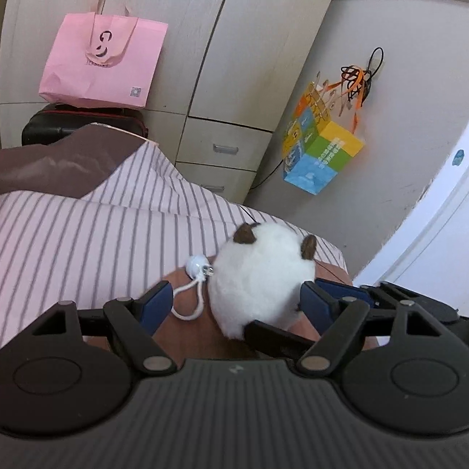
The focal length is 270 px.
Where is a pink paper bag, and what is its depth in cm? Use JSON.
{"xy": [102, 61], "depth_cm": 54.8}
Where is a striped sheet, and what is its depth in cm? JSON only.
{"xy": [46, 249], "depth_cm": 17.6}
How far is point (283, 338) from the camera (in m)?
0.14
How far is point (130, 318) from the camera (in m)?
0.08
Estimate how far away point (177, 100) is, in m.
0.81
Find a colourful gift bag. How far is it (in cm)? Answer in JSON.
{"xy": [318, 147], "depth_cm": 57.3}
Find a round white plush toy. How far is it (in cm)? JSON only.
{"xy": [262, 267], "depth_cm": 15.8}
